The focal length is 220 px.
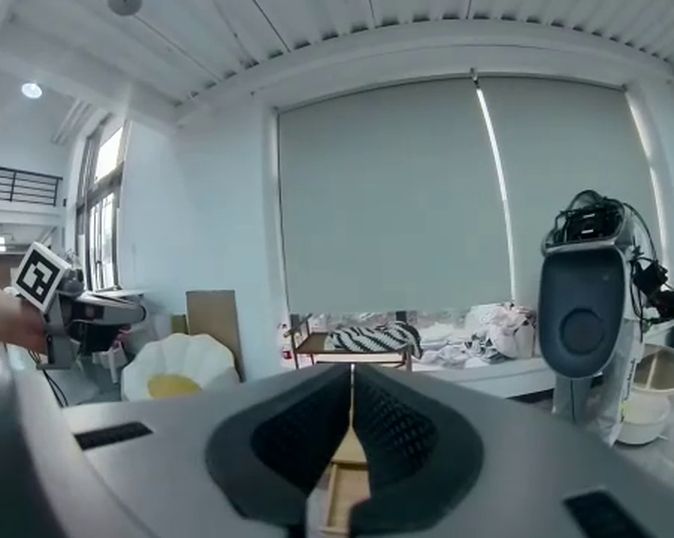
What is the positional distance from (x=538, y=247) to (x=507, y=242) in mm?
249

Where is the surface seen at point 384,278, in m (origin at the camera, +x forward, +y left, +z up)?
(1.571, -0.338, -0.071)

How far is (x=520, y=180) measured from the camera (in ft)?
3.984

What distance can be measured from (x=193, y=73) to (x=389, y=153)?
1.871m

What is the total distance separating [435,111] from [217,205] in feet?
6.182

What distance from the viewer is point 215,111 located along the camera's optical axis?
1.709m

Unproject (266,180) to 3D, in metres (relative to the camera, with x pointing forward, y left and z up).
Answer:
(1.664, 0.560, 0.691)

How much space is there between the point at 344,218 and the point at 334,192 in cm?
22.4

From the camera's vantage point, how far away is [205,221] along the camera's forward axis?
1.796 metres

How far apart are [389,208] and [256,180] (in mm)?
1030

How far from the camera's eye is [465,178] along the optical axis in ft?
4.397

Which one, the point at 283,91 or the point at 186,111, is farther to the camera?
the point at 186,111

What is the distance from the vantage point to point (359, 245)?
5.269 feet

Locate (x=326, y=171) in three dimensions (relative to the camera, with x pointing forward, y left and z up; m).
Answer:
(1.634, 0.088, 0.749)

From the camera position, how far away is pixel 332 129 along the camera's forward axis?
5.219ft

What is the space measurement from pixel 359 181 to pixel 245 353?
5.358 ft

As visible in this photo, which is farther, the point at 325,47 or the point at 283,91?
the point at 283,91

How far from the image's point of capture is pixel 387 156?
4.870 feet

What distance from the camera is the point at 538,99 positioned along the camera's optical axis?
1.072m

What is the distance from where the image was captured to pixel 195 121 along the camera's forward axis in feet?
5.883

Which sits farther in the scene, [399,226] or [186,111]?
[186,111]
